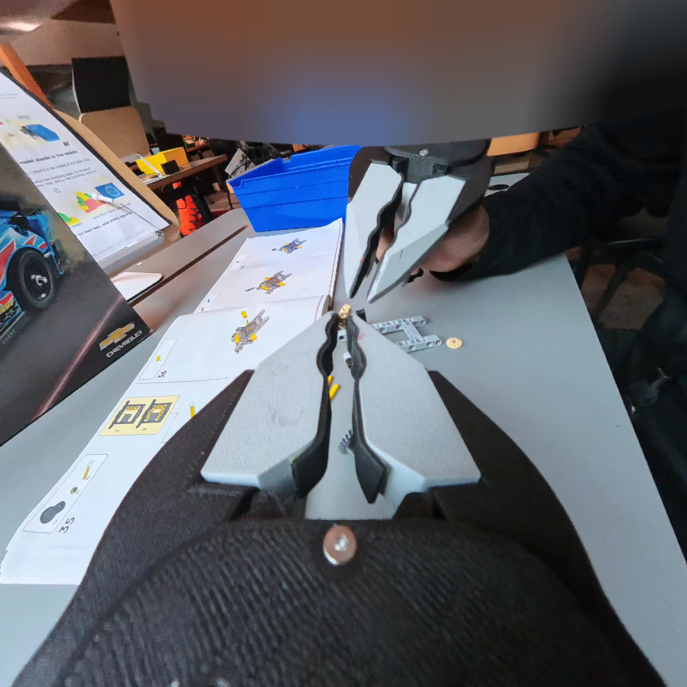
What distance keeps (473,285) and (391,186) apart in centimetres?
17.4

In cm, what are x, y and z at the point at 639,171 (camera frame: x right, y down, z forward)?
(28.5, -16.6, 27.7)

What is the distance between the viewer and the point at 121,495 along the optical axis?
0.665ft

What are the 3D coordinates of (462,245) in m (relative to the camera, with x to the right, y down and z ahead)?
(0.103, -0.084, 0.248)

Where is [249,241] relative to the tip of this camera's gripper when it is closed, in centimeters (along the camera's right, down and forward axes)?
(-18.3, -18.5, 41.1)

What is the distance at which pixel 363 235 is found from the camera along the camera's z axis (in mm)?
167

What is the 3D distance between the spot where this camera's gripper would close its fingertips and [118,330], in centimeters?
32.5

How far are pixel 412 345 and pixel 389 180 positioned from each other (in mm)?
128

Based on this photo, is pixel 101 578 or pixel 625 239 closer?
pixel 101 578

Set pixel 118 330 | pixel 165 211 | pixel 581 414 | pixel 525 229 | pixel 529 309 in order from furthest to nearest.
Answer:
1. pixel 165 211
2. pixel 118 330
3. pixel 525 229
4. pixel 529 309
5. pixel 581 414

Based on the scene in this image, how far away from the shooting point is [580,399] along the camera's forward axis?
0.192 meters

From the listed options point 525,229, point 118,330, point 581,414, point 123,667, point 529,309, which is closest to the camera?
point 123,667

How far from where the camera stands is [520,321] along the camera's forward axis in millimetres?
259

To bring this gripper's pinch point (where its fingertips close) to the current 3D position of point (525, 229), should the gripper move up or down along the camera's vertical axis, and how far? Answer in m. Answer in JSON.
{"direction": "up", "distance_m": 0.099}

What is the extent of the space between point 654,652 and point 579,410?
11.2cm

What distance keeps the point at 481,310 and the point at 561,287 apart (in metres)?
0.083

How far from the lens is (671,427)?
7.69 inches

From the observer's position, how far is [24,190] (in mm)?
258

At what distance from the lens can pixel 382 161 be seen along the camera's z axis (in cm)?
19.7

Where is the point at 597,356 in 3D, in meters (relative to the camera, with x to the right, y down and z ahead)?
(0.189, 0.009, 0.214)

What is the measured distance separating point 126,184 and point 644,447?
71.8cm

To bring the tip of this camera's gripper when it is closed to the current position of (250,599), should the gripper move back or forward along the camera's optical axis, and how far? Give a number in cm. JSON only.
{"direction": "back", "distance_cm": 10.9}

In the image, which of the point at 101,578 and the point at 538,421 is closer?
the point at 101,578

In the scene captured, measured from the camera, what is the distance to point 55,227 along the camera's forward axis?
28.0 cm

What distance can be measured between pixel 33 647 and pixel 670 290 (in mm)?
456

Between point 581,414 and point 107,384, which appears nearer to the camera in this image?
point 581,414

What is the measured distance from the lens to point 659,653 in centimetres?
10.9
